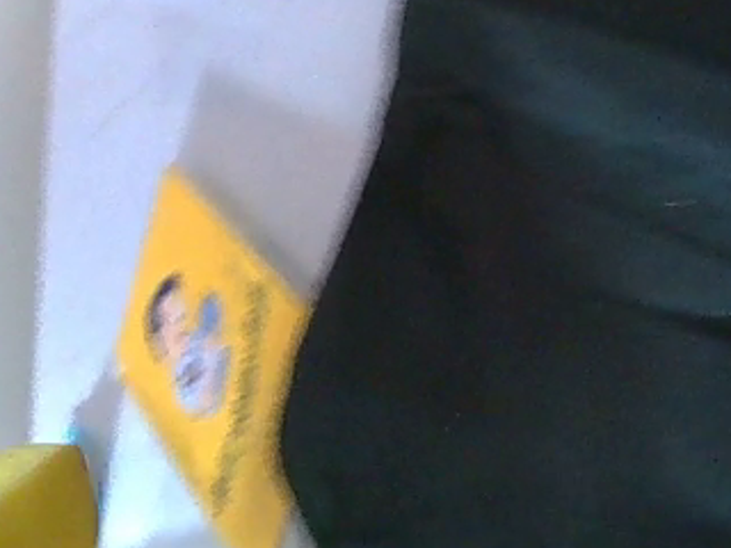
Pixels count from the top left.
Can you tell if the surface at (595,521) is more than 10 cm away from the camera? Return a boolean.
true

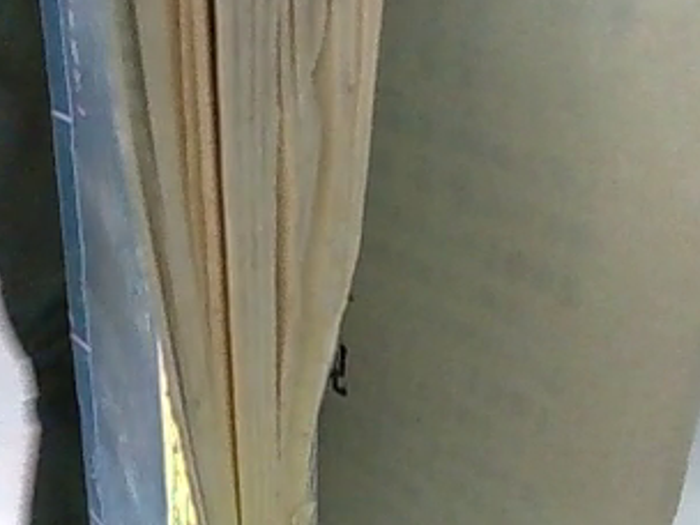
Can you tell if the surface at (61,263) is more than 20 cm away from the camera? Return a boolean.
true

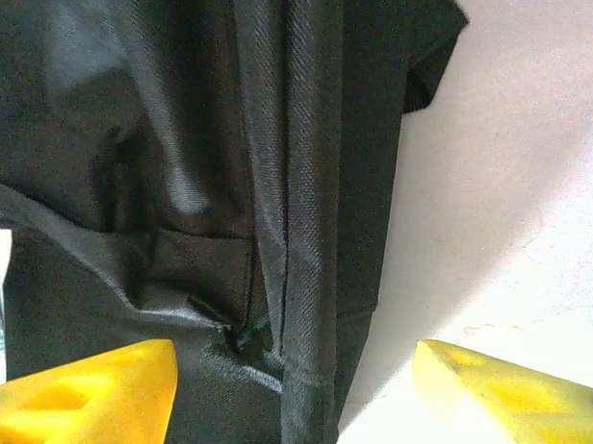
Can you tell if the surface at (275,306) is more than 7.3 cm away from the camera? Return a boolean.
true

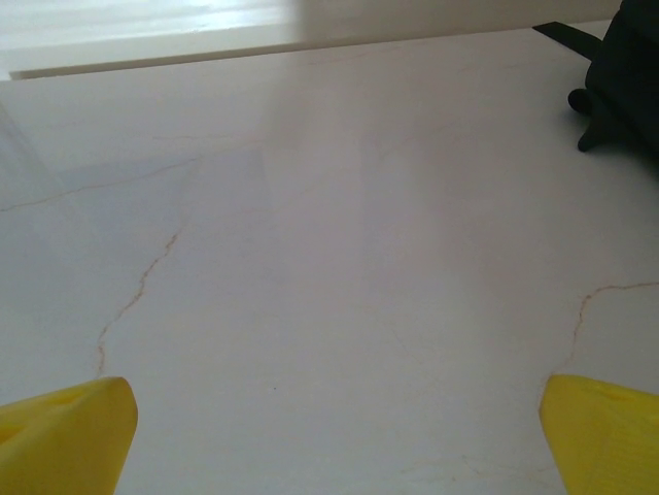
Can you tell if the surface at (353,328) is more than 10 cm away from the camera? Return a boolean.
true

